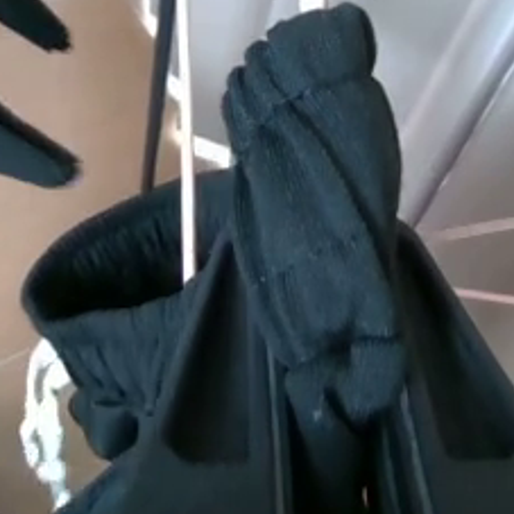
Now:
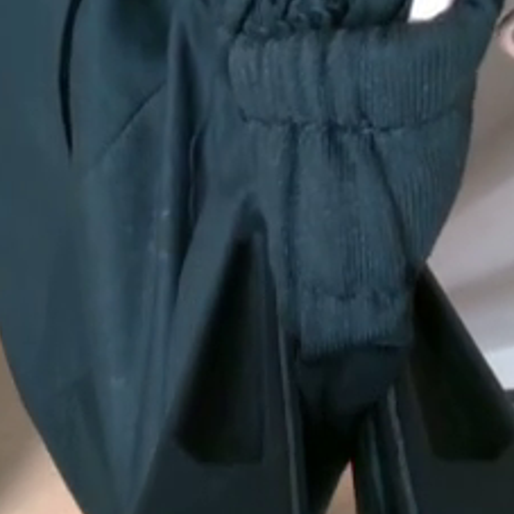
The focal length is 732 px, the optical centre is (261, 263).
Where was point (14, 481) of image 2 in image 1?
out of view
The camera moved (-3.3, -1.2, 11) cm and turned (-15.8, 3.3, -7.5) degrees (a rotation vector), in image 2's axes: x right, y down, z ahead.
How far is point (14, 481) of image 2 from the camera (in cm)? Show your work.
Same point in image 1: out of view, so can't triangulate
Depth ≈ 112.5 cm
